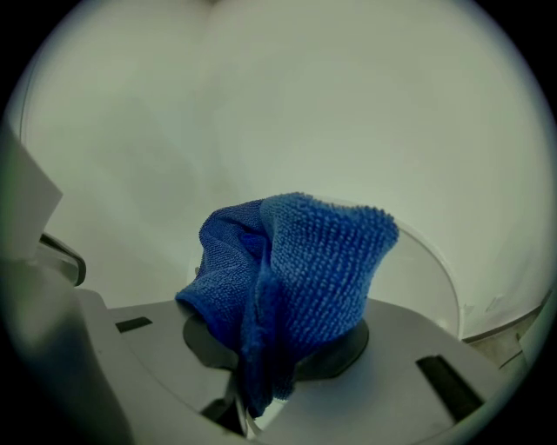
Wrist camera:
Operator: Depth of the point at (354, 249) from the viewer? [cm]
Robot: That's 4.4 cm.
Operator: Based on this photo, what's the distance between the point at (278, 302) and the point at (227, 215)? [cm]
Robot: It comes to 8.0 cm.
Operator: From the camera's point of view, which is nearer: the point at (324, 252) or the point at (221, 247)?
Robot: The point at (324, 252) is closest.
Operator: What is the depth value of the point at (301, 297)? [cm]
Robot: About 4.9 cm from the camera.
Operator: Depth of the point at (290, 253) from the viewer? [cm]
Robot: About 5.5 cm from the camera.
